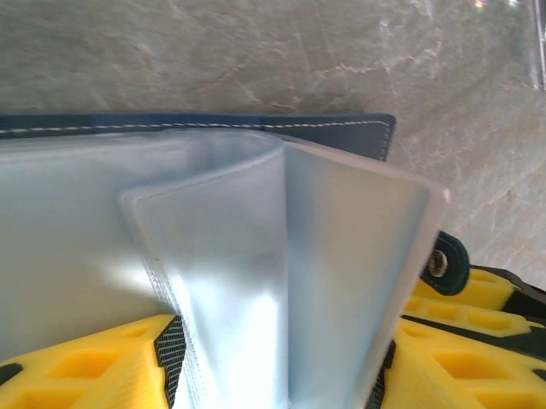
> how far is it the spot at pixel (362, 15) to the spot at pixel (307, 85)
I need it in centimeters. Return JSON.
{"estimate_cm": 3.0}
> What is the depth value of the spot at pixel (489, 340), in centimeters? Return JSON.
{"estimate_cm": 8.9}
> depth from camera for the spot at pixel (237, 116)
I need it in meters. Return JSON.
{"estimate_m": 0.095}
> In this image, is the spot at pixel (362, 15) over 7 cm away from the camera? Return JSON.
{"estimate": true}
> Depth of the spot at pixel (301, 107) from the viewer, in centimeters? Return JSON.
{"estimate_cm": 10.8}
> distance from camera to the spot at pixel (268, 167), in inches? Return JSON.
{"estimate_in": 3.8}
